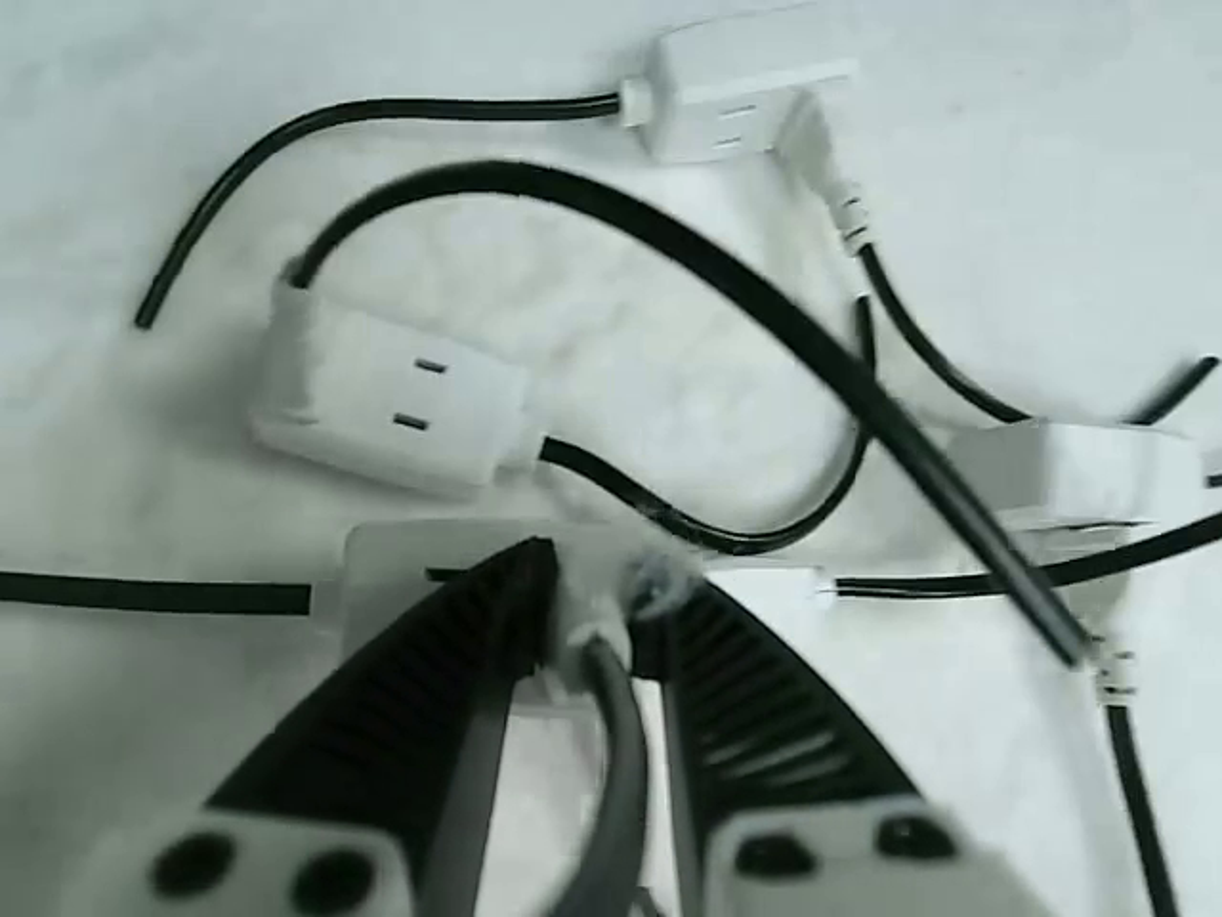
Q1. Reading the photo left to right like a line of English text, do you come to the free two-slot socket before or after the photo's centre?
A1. before

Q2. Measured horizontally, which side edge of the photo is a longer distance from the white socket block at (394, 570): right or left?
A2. right

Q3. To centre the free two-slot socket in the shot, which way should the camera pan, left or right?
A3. left

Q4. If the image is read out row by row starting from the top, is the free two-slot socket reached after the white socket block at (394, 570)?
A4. no

